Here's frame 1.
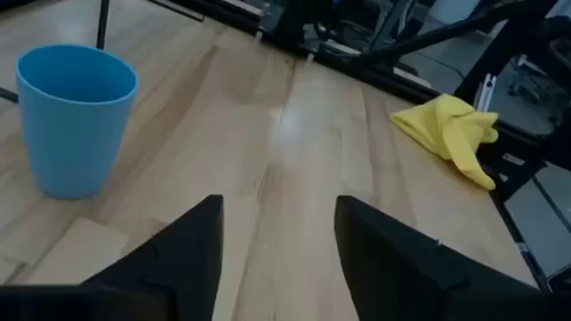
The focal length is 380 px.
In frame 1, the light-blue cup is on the left.
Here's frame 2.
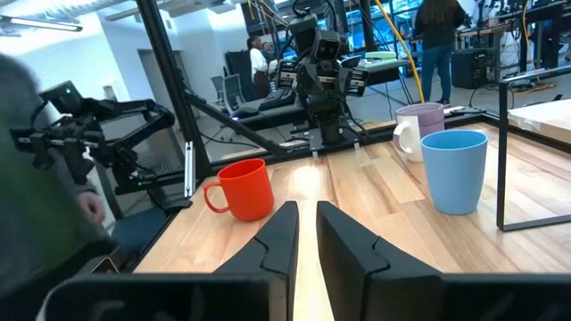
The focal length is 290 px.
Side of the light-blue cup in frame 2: right.
